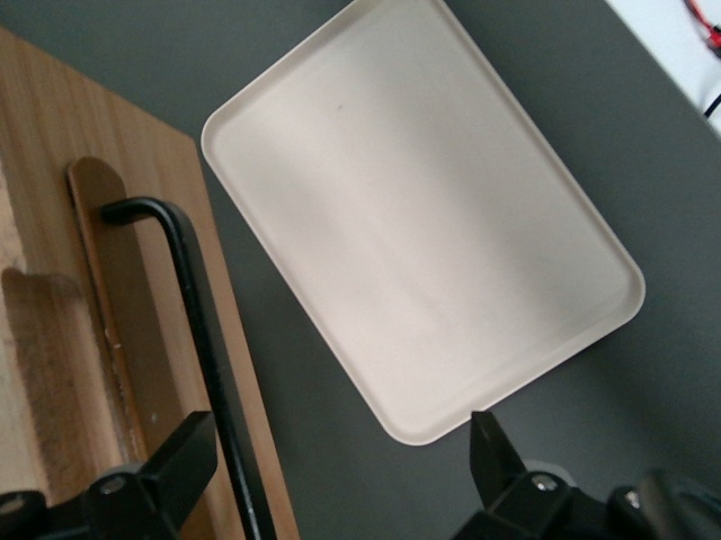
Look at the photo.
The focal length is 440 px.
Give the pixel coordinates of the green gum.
Not in the image
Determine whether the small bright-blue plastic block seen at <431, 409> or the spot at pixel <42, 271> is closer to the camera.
Not in frame
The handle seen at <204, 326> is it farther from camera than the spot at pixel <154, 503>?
Yes
